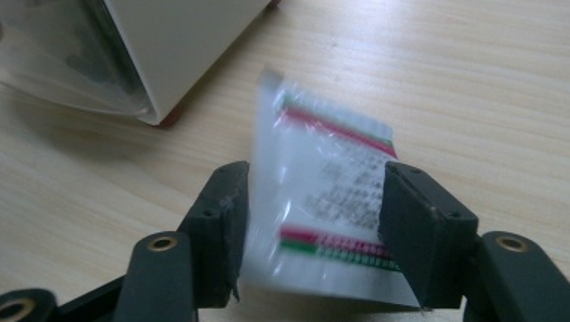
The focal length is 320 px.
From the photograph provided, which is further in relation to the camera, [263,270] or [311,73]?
[311,73]

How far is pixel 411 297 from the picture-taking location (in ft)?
0.350

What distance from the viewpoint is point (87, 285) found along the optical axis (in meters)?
0.117

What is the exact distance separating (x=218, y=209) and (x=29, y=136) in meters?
0.146

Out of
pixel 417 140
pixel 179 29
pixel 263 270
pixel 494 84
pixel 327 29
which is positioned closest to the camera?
pixel 263 270

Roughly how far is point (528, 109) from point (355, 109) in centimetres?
8.9

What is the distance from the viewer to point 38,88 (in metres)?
0.149

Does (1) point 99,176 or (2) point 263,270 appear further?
(1) point 99,176

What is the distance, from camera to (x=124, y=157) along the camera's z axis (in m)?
0.152

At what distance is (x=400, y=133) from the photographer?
15.7 centimetres

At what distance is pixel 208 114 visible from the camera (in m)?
0.168

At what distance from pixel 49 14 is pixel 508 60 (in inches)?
8.84

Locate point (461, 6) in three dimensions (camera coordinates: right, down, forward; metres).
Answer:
(0.123, -0.107, 0.224)

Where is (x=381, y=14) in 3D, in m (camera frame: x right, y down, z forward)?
(0.065, -0.100, 0.221)

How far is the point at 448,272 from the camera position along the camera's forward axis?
71 mm

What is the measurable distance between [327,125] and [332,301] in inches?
2.85

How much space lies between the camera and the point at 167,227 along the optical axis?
0.428ft

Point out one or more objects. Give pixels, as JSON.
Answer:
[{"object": "small clear sachet", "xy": [332, 201]}]
